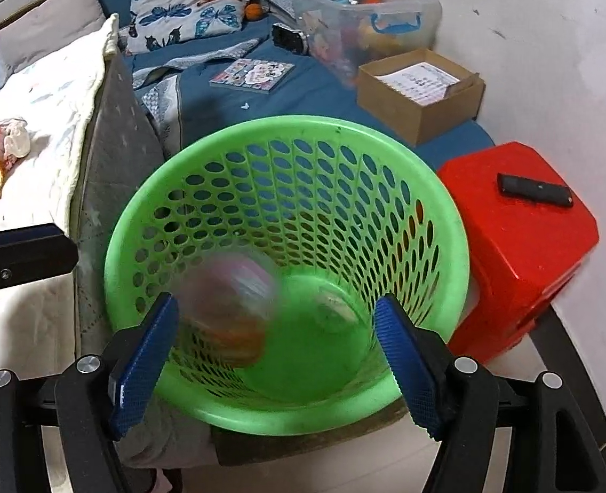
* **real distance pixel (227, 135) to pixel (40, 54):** 157.9 cm
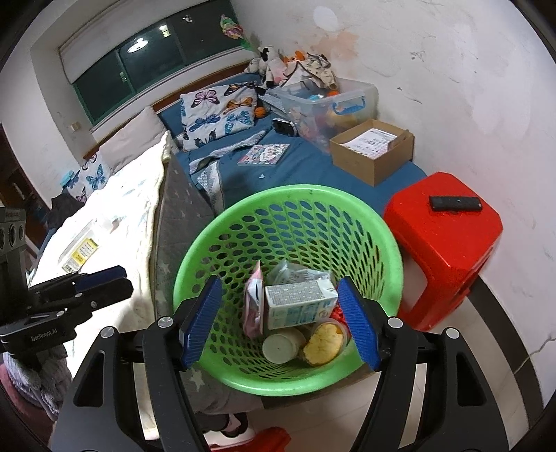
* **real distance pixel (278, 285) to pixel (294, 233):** 9.4 cm
